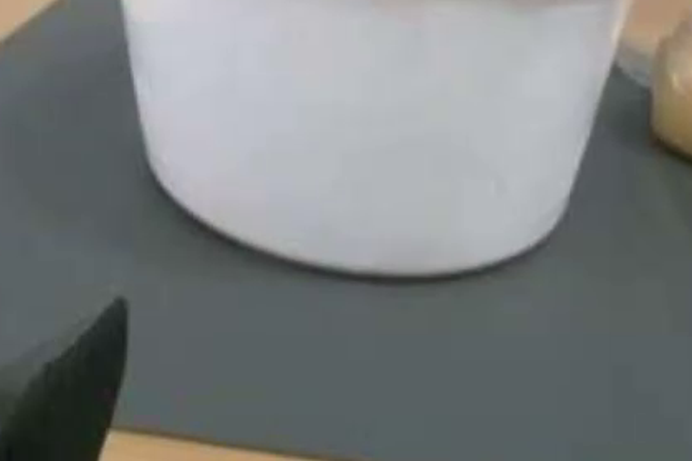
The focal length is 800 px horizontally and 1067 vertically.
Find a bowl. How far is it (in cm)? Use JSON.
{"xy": [372, 86], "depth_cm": 25.9}
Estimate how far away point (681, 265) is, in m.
0.341
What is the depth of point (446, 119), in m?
0.270
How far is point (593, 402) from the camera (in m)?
0.266
